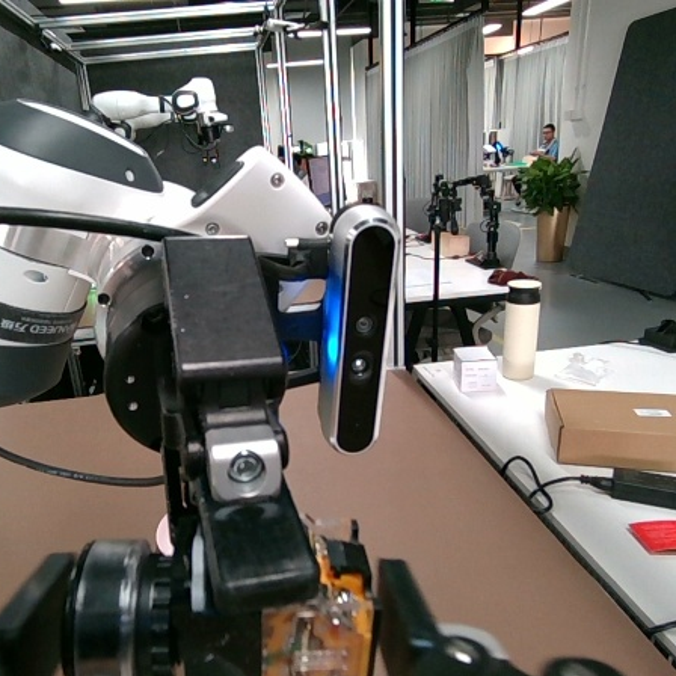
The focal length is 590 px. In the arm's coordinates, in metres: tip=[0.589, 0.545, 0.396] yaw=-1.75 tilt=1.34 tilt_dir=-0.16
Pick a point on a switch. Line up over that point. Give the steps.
Switch: pixel (319, 643)
Where the gripper would land: (232, 577)
Offset right in the image: about 0.023 m
Offset up in the image: about -0.013 m
Image right, in the arm's axes = (cos(yaw), sin(yaw)) = (cos(-1.75), sin(-1.75)) = (-0.178, -0.984)
Image up, in the arm's axes = (-sin(yaw), cos(yaw)) = (0.984, -0.178)
Move = offset right * image right + offset up * image up = 0.023 * (-0.178, -0.984) + (-0.013) * (0.984, -0.178) = (-0.017, -0.020) m
Goal = tip + move = (0.589, 0.545) + (-0.017, -0.020) = (0.572, 0.525) m
Length of the move = sqrt((-0.017)^2 + (-0.020)^2) = 0.026 m
Lined up already (within 0.02 m)? 0.026 >= 0.02, so no
